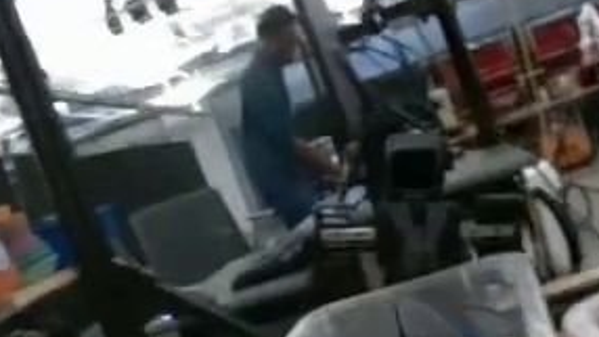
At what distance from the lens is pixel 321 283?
1.28 m

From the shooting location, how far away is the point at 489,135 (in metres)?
1.66

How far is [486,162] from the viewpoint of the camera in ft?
4.47

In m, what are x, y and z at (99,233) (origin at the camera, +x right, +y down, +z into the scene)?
(-0.243, 0.080, 0.827)

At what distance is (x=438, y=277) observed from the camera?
576 millimetres

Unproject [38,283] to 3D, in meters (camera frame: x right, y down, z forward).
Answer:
(-1.082, 0.483, 2.812)

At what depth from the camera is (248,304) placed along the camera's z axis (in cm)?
131.9

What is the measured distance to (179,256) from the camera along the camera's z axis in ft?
10.77

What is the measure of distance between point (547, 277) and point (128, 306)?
118.3 centimetres

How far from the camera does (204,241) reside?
350.6cm

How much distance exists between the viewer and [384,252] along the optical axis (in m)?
0.61

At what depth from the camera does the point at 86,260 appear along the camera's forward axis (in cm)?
82.1

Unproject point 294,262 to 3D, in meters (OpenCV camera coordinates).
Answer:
(-0.010, 0.194, 1.374)

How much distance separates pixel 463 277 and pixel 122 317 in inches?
17.54
